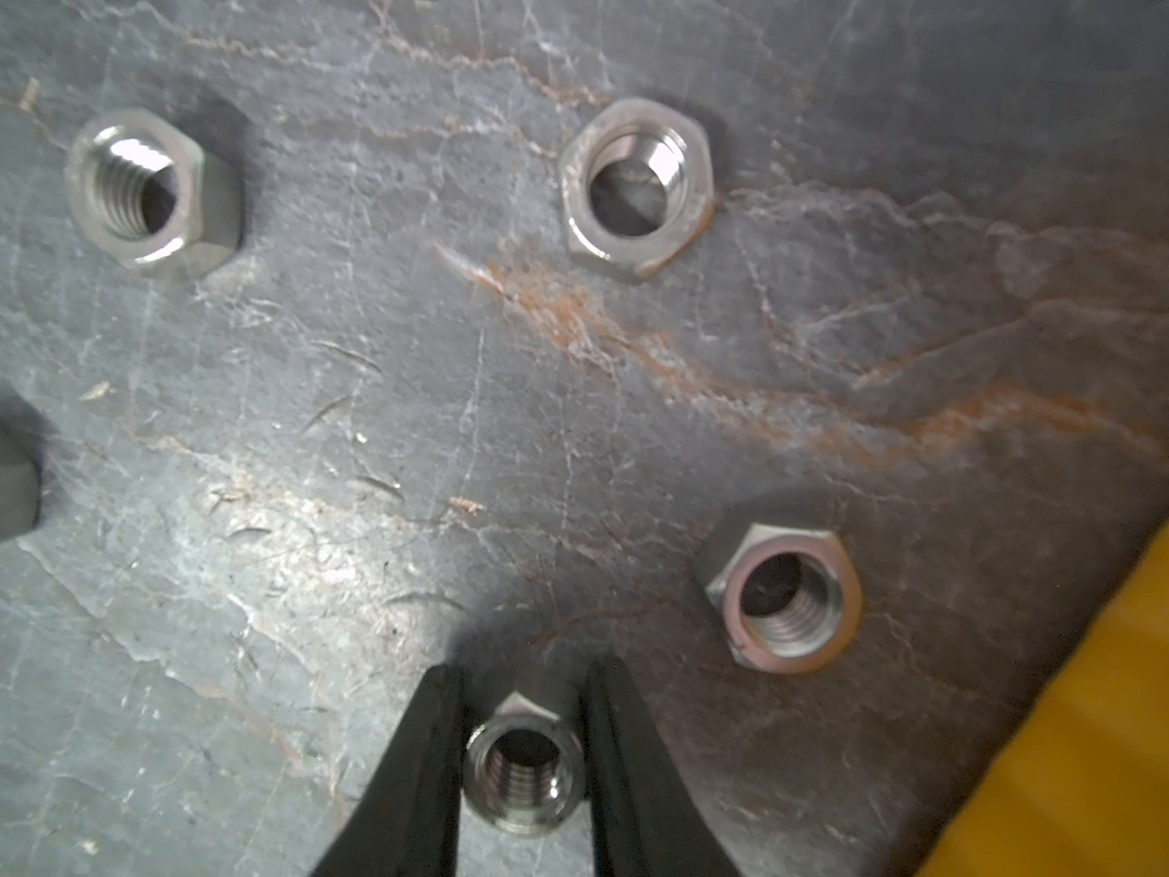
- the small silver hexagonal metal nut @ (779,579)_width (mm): 23
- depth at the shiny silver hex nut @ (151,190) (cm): 9.3
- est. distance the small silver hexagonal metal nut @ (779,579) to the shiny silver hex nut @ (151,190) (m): 0.138
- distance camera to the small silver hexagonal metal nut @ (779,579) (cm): 9.4
